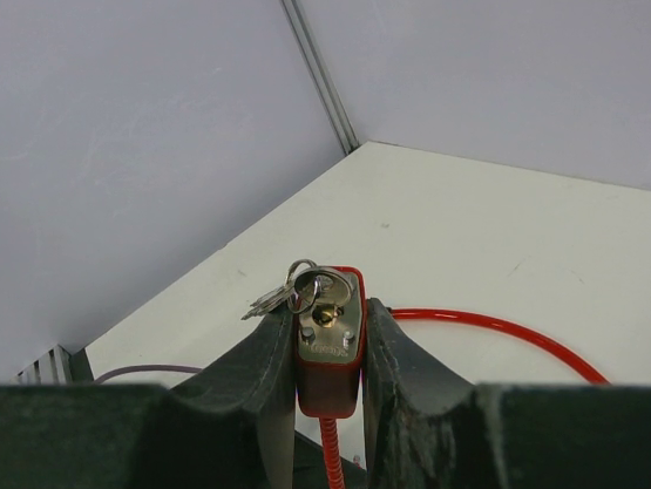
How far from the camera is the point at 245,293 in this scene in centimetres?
74.5

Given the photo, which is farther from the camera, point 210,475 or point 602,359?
point 602,359

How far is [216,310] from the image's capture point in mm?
741

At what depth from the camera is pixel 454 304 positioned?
0.55 m

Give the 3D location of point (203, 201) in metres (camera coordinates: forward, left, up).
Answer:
(0.929, 0.245, 0.087)

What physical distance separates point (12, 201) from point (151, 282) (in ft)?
0.91

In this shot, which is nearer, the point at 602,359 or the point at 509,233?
the point at 602,359

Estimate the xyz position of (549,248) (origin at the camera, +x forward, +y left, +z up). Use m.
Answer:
(0.561, -0.277, -0.004)

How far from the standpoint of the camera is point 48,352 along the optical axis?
84.4 cm

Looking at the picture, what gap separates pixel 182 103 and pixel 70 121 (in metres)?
0.19

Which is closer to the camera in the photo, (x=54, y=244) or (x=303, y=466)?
(x=303, y=466)

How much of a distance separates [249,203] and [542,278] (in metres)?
0.63

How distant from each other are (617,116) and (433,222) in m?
0.27

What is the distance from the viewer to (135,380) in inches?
26.80

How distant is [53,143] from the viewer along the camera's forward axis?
2.495 ft

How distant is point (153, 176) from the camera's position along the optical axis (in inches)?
33.94

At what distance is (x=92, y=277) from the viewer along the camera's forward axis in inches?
33.65
